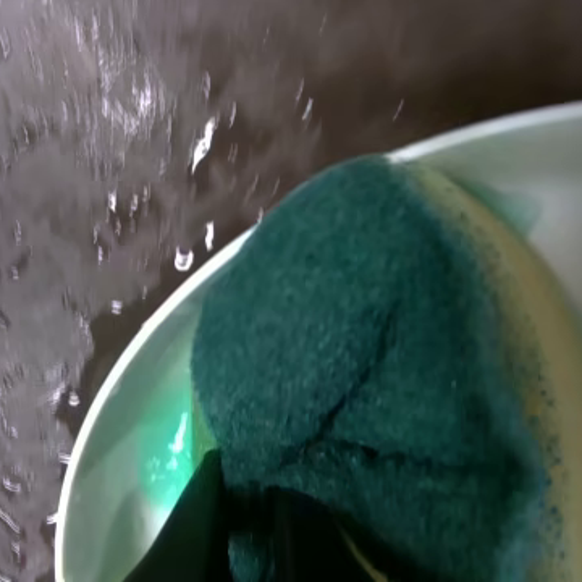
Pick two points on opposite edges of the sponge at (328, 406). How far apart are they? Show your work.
Actual span ≈ 5.2 cm
Opposite edges: (219, 444), (531, 338)
Apparent span = √((531 − 219)² + (444 − 338)²) = 330 px
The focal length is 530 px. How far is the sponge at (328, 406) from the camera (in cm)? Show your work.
Distance from the camera = focal length × actual span ÷ apparent span = 530 × 5.2 ÷ 330 = 8.4 cm
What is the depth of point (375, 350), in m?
0.078
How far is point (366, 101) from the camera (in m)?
0.086
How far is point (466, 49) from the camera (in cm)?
8.2
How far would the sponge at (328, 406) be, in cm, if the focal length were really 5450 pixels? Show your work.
Distance from the camera = focal length × actual span ÷ apparent span = 5450 × 5.2 ÷ 330 = 85.9 cm
